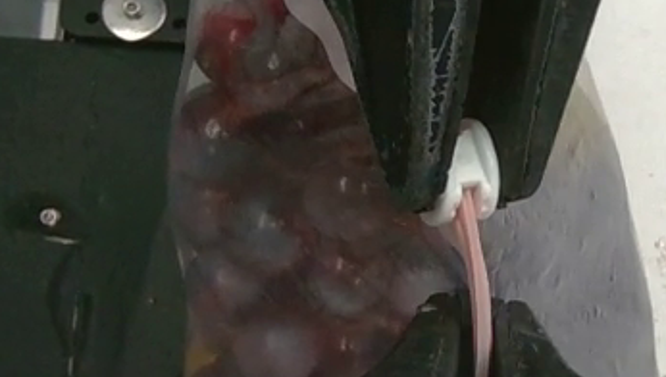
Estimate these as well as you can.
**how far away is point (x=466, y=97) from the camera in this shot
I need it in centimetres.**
roughly 12.2 cm

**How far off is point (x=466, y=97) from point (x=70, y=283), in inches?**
roughly 12.6 in

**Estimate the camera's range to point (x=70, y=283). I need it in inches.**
roughly 16.0 in

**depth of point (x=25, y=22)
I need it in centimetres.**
roughly 43.7 cm

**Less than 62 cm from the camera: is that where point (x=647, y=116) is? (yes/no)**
yes

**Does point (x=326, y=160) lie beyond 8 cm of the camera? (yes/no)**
yes

